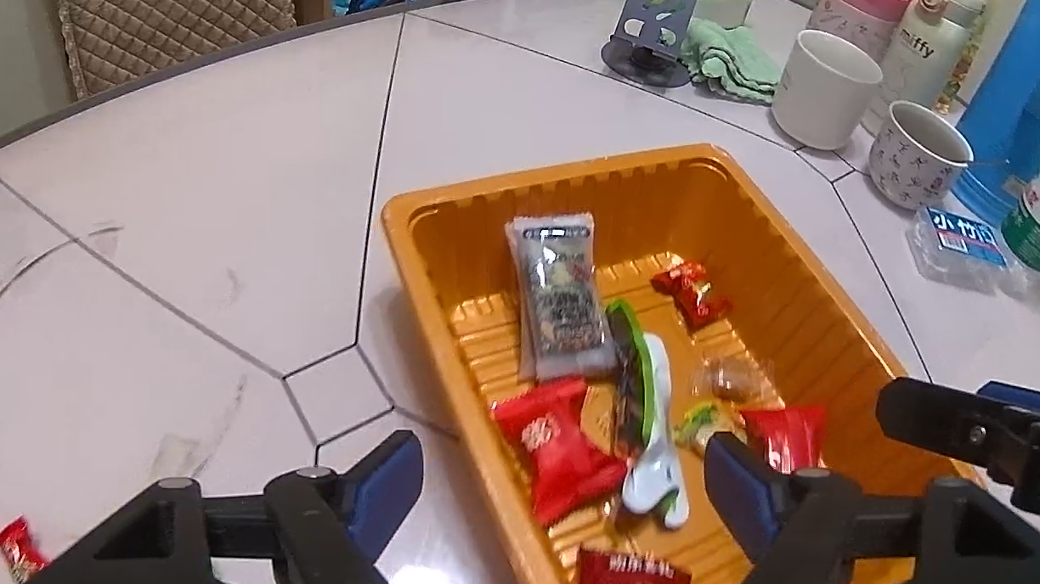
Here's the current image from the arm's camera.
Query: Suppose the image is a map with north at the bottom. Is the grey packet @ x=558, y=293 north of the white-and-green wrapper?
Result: No.
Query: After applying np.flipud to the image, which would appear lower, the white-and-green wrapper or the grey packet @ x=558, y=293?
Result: The grey packet.
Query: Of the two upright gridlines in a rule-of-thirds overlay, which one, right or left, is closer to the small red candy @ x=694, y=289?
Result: Right.
